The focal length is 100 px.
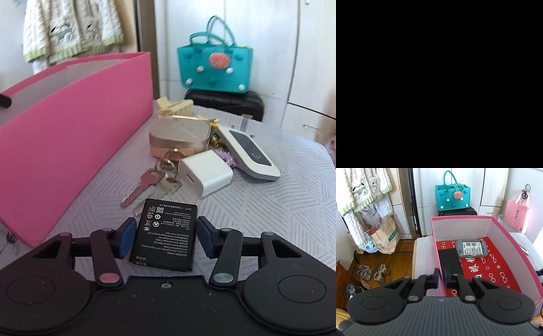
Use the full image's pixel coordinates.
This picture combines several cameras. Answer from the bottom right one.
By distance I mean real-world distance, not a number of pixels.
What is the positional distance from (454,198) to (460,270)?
0.68m

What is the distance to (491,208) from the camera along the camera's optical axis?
3.416ft

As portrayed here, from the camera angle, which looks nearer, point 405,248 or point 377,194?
point 377,194

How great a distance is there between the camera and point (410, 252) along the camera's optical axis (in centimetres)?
114.8

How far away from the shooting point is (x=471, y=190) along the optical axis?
0.85 meters

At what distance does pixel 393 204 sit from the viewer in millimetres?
943

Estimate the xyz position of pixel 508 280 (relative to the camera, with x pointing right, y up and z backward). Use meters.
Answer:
(0.184, -0.088, -0.206)

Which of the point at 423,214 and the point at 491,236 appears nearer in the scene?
the point at 491,236

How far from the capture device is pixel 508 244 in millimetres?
228

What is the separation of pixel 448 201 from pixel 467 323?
83.2 cm

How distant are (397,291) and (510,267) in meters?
0.29

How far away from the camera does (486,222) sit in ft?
0.96

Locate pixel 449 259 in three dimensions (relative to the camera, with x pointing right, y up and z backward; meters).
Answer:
(0.024, -0.033, -0.260)

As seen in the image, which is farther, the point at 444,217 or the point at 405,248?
the point at 405,248

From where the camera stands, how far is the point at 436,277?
0.11 meters

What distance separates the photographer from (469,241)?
0.30 metres

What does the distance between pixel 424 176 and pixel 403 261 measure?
3.103ft
